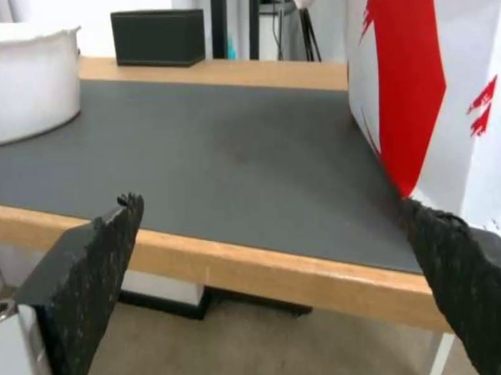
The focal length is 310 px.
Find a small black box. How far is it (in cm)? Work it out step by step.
Pixel: (150, 37)
Edges: (114, 39), (203, 37)
Apparent size = √((203 − 114)² + (39 − 37)²) = 89 px
Actual size ≈ 22.4 cm
Distance from the camera = focal length × actual size / apparent size = 310 × 22.4 / 89 = 78.0 cm
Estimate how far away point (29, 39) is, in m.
0.343
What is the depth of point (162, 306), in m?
1.250
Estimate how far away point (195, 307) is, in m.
1.211
